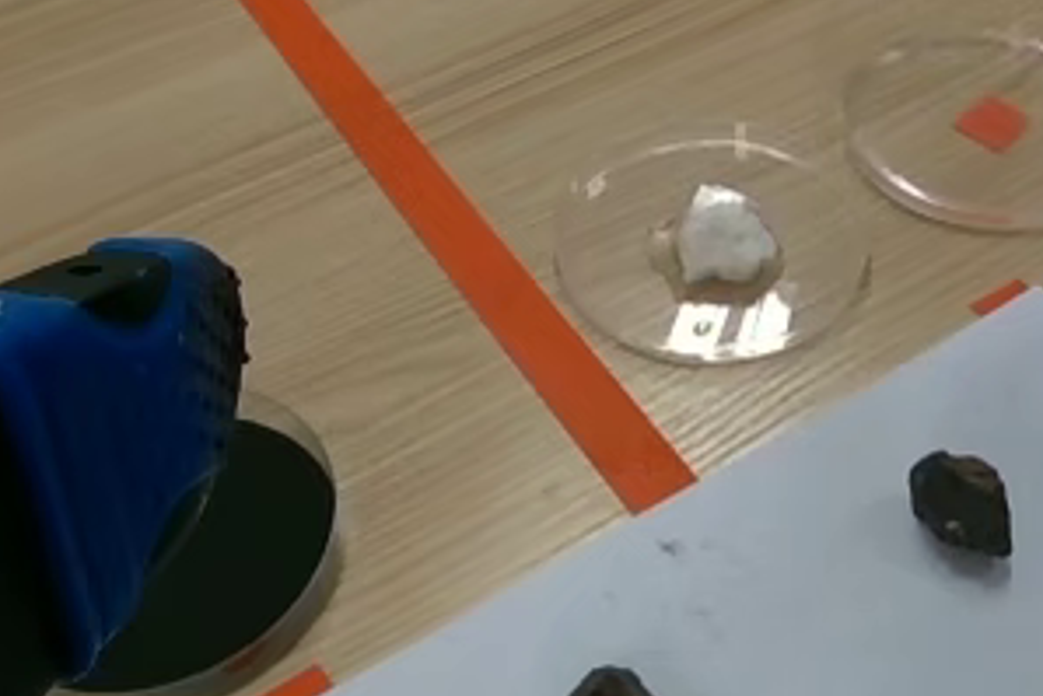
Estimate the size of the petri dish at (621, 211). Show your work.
Physical size ≈ 8.9 cm
Edges: (563, 286), (851, 214)
Size in pixels = sqrt((851 - 563)^2 + (286 - 214)^2) = 297 px
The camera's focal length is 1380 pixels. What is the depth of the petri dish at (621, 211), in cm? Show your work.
Depth = focal length * physical size / size in pixels = 1380 * 8.9 / 297 = 41.4 cm
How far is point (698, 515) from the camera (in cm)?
34.3
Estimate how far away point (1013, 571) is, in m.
0.331
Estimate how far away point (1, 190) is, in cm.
42.8
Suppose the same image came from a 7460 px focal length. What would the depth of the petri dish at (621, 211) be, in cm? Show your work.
Depth = focal length * physical size / size in pixels = 7460 * 8.9 / 297 = 223.5 cm
